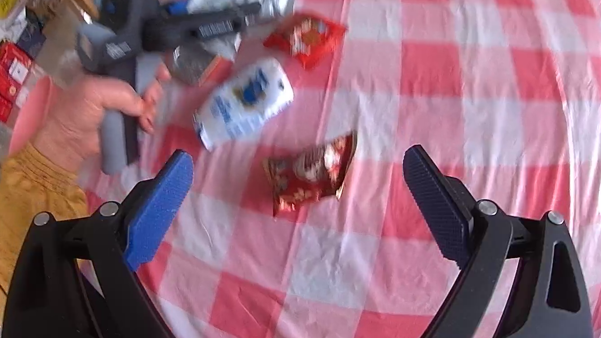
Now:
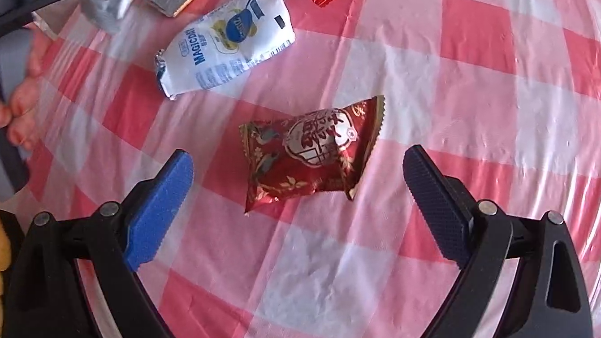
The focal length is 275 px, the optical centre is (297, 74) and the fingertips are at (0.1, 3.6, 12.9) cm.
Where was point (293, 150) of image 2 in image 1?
[299, 173]
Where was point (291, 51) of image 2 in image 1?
[292, 106]
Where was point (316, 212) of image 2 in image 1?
[321, 213]
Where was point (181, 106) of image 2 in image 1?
[217, 153]
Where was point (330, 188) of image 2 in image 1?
[325, 195]
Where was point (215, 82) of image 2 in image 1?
[241, 134]
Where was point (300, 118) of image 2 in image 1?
[303, 151]
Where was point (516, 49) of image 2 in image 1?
[463, 77]
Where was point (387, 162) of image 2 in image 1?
[366, 174]
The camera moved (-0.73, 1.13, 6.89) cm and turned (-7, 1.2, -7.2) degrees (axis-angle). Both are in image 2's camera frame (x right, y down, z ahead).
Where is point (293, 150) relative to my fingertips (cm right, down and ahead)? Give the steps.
In image 1: (299, 173)
Lens distortion: too large to triangulate
Depth by eye ≈ 11.5 cm
Right of the camera = (x − centre x) × depth / focal length = (293 − 297) × 11.5 / 275 = -0.2 cm
Down from the camera = (y − centre y) × depth / focal length = (150 − 74) × 11.5 / 275 = 3.2 cm
From the fingertips = (right, down, depth) − fingertips = (-0.2, 3.2, 11.5) − (0.1, 3.6, 12.9) = (-0.3, -0.4, -1.4) cm
Is that point where the fingertips would close? yes
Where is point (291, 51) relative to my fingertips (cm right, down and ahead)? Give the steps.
In image 1: (292, 106)
Lens distortion: small
Without the rotation = (292, 106) rotated by (7, -1.2, 7.2) degrees = (284, 71)
Parallax in y = 71 − 51 = 20 px
Pixels from centre = 71 − 74 = -3 px
Depth = (focal length × move down − pixels from centre × move ahead) / parallax = (275 × 1.13 − (-3) × 6.89) / 20 = (310.75 − (-20.67)) / 20 = 331.42 / 20 = 16.6 cm
Right of the camera = (x − centre x) × depth / focal length = (291 − 297) × 16.6 / 275 = -0.4 cm
Down from the camera = (y − centre y) × depth / focal length = (51 − 74) × 16.6 / 275 = -1.4 cm
From the fingertips = (right, down, depth) − fingertips = (-0.4, -1.4, 16.6) − (0.1, 3.6, 12.9) = (-0.5, -5.0, 3.7) cm
Is that point where the fingertips would close? no
